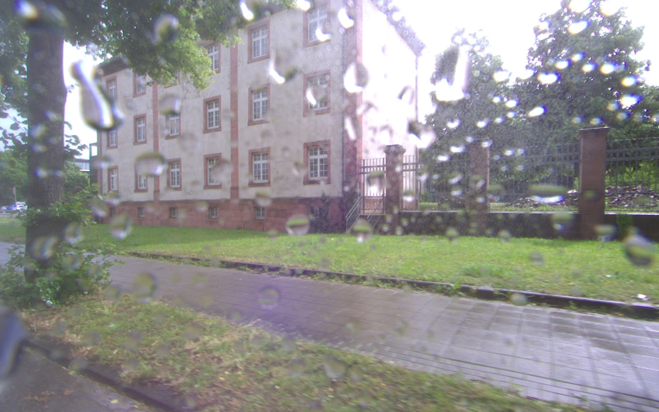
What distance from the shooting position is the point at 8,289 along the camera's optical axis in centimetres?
524

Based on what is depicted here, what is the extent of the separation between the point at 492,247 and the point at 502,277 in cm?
403

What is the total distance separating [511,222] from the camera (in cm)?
1299

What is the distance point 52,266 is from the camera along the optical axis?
202 inches

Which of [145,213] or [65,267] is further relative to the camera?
[145,213]

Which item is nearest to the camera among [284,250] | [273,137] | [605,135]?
[284,250]

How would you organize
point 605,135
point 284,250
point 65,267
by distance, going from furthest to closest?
point 605,135 > point 284,250 > point 65,267

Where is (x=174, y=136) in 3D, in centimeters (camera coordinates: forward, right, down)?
(2317, -1030, -441)

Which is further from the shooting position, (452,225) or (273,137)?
(273,137)

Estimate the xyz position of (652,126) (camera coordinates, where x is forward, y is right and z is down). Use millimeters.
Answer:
(21539, 19485, -4617)

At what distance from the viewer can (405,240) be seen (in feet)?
36.9

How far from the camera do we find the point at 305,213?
698 inches

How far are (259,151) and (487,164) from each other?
37.9 ft

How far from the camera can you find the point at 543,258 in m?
7.28

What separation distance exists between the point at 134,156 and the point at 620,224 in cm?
2788

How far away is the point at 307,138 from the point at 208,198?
7.93 meters

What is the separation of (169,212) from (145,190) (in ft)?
10.1

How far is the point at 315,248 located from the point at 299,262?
1.99 metres

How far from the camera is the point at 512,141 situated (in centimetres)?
2807

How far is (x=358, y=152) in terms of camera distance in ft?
53.7

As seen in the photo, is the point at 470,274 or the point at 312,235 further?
the point at 312,235

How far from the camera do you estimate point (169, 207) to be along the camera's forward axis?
23.5 m

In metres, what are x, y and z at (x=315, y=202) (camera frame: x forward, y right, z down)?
(17.37, -0.68, -0.18)
